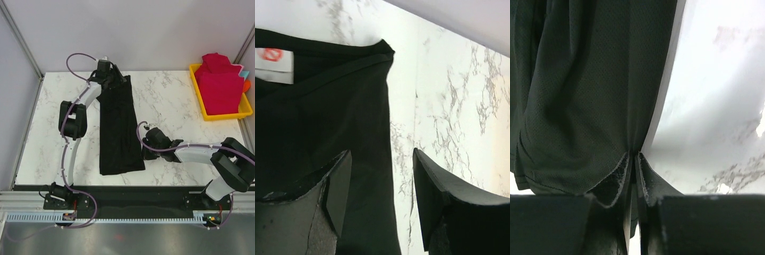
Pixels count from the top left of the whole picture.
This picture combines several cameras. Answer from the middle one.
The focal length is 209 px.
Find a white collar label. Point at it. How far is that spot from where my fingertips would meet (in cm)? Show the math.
Where the fingertips would meet: pixel (381, 154), depth ~ 14.9 cm
White collar label: pixel (269, 63), depth ~ 15.5 cm
Forward = object depth - fingertip depth = 15.5 - 14.9 = 0.6 cm
Right of the fingertips ~ -8.4 cm
Down from the fingertips ~ -6.7 cm
Total distance = sqrt(forward**2 + right**2 + down**2) = sqrt(0.6**2 + (-8.4)**2 + (-6.7)**2) = 10.8 cm
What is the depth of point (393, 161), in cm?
23.1
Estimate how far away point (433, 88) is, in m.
0.261
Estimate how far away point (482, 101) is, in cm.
32.8
